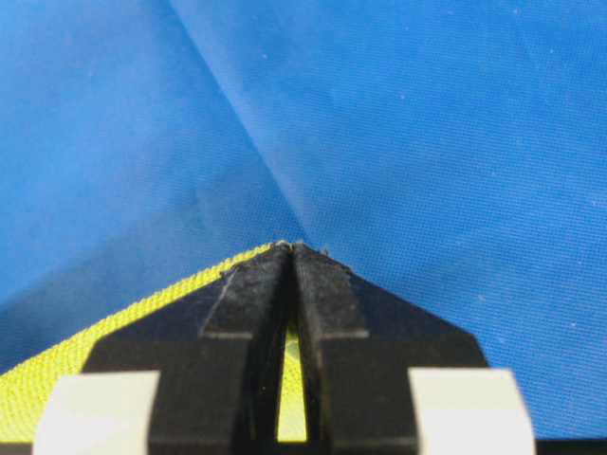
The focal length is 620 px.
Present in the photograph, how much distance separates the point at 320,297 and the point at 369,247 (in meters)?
0.149

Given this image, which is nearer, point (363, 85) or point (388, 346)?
point (388, 346)

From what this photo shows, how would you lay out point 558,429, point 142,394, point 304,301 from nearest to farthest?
1. point 142,394
2. point 304,301
3. point 558,429

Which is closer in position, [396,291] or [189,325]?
[189,325]

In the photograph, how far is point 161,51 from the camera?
0.949 ft

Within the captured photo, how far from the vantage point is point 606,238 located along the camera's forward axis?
0.248 meters

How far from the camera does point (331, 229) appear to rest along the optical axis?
0.850 ft

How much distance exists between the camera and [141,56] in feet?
0.950

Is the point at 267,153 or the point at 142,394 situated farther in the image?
the point at 267,153

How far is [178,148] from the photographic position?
27.5 cm

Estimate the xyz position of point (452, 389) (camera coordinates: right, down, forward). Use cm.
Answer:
(1.9, 1.9, 7.7)

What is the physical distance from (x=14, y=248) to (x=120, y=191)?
2.06 inches

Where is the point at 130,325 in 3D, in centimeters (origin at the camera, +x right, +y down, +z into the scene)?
(-2.6, 1.4, 9.3)

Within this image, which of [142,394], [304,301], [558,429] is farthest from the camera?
[558,429]

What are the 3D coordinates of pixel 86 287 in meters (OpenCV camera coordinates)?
(-0.090, 0.022, 0.262)

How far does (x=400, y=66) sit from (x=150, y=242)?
0.135 metres

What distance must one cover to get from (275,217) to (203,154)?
0.044m

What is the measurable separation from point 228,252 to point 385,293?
0.157 metres

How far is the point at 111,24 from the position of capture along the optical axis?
296 mm

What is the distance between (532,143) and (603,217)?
42mm

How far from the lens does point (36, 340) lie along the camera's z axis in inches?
10.13

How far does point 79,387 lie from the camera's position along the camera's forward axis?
0.077 meters

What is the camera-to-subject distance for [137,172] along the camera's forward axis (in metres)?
0.274
